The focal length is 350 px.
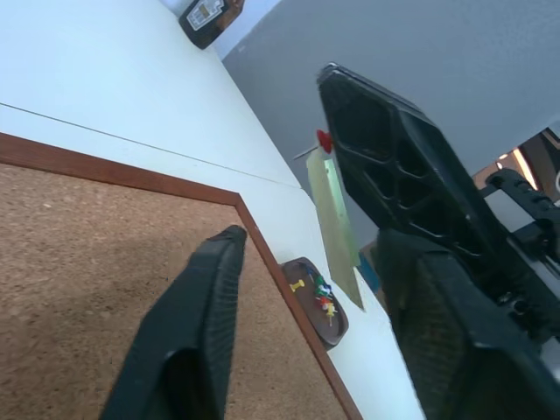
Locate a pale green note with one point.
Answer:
(337,227)

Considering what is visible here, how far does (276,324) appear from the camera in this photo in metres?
0.26

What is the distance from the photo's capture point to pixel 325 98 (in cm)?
9.8

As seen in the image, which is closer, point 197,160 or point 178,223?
point 178,223

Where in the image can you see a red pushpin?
[325,140]

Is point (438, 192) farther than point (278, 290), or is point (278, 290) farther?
point (278, 290)

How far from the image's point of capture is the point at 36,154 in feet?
0.56

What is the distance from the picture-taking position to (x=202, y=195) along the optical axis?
0.938 feet

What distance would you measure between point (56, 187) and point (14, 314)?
0.07 metres

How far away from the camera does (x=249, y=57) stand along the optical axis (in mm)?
794

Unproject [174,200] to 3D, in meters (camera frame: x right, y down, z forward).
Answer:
(-0.075, -0.009, 0.248)

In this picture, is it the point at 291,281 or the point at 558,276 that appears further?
the point at 291,281

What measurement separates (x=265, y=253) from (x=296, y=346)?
8.9 cm

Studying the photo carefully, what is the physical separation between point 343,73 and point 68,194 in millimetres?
149

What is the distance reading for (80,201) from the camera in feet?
0.58

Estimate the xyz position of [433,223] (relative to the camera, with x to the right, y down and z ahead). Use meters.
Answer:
(0.045, 0.003, 0.101)

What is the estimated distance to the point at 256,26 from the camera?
0.78 metres

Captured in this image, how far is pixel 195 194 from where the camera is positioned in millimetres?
277

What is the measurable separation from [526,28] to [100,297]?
782 mm
